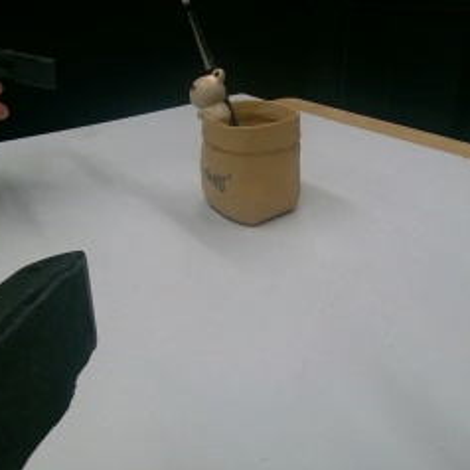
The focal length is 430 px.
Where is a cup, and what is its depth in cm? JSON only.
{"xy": [251, 149], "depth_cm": 30.1}
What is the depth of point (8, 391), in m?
0.062
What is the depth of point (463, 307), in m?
0.244
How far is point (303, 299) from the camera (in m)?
0.255
